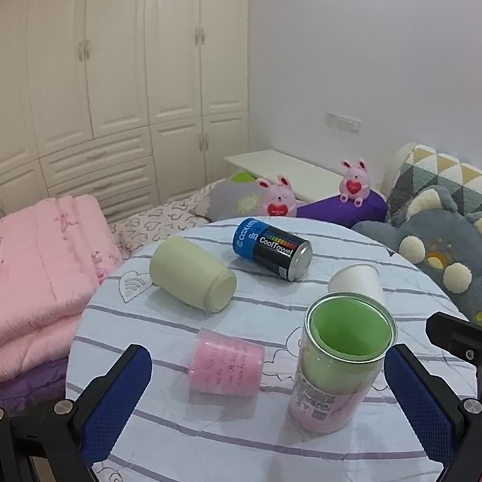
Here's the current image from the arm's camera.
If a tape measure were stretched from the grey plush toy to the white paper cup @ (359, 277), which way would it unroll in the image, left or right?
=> left
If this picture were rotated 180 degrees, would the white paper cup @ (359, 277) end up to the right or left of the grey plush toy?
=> right
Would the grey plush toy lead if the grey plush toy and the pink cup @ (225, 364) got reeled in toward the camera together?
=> no
